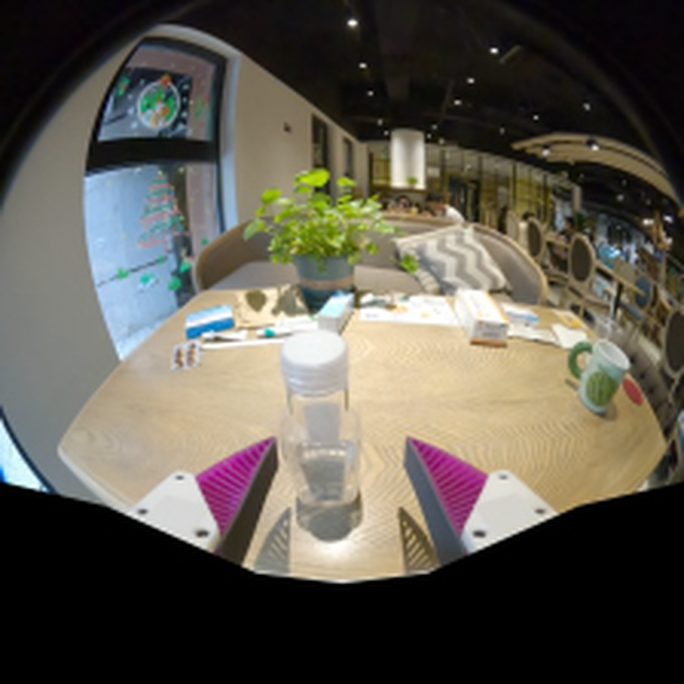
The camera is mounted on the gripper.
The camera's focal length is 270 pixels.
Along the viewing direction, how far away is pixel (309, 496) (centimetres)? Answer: approximately 19.9 centimetres
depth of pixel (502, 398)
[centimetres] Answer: approximately 32.6 centimetres
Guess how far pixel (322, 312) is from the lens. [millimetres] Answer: approximately 464 millimetres
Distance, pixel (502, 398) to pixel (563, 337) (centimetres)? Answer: approximately 34.3 centimetres
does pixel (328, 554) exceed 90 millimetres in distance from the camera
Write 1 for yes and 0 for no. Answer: 1
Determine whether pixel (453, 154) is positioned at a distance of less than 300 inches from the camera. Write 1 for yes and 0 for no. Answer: 1
